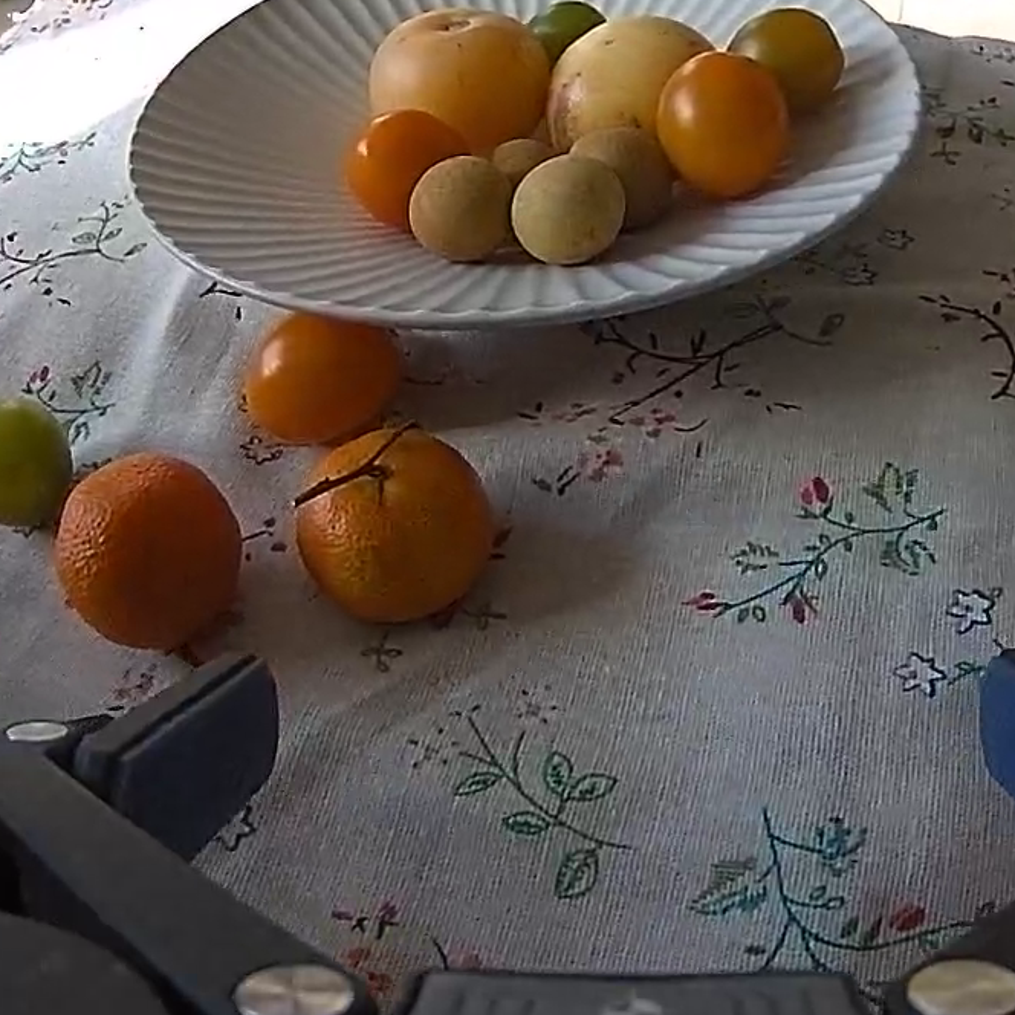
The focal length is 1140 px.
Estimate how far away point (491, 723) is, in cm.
19.9
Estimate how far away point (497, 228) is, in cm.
26.2
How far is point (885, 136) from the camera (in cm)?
26.3
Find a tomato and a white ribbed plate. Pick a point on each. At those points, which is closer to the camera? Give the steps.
Tomato: at (717, 115), depth ≈ 26.2 cm
White ribbed plate: at (234, 156), depth ≈ 29.1 cm
Depths: 26.2 < 29.1
Closer: tomato
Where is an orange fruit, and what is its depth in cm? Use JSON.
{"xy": [149, 549], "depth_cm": 19.6}
